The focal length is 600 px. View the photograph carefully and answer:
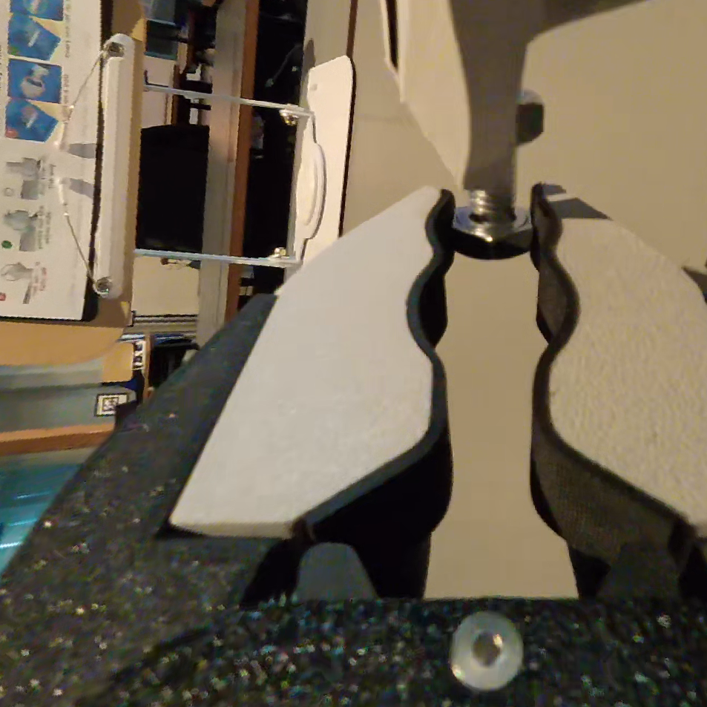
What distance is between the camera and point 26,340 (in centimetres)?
57.8

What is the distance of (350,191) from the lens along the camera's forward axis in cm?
45.9

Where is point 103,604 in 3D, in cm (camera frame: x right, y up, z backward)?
(-2.2, -2.2, -6.9)

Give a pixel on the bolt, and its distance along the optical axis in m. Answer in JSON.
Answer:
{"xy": [490, 217], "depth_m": 0.111}

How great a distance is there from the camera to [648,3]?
6.36 inches

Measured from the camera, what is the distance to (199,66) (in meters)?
3.807

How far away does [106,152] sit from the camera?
52.2 centimetres

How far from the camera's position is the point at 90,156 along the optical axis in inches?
20.96

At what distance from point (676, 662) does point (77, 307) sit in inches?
22.64

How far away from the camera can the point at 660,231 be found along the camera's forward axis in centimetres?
16.5

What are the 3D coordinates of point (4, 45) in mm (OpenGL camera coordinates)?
(-260, 245, -503)

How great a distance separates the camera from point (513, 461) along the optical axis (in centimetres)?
25.4
